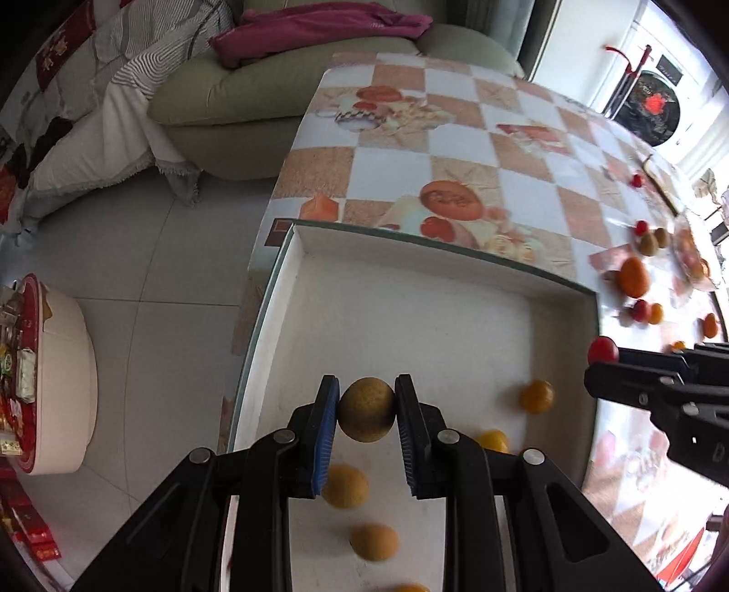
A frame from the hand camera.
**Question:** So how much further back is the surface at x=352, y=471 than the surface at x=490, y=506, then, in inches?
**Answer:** Roughly 3.2 in

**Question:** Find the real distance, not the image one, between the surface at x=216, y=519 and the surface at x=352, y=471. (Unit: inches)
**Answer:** Roughly 3.5 in

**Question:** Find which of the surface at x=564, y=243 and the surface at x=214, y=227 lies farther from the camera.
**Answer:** The surface at x=214, y=227

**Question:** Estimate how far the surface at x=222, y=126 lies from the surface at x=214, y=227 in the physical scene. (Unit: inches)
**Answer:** Roughly 15.3 in

